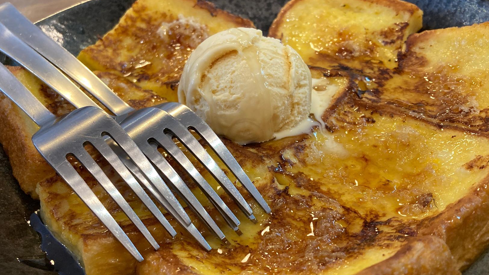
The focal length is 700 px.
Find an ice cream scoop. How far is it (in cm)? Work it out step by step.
Position in the image: (246, 85)
Opposite edges: (184, 70), (309, 101)
Apparent size = sqrt((309 - 184)^2 + (101 - 70)^2) = 129 px
Physical size: about 5.2 cm
Depth = focal length * physical size / apparent size = 700 * 5.2 / 129 = 28.2 cm
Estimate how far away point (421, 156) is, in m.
0.258
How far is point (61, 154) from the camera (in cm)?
24.1
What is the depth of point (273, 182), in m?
0.255
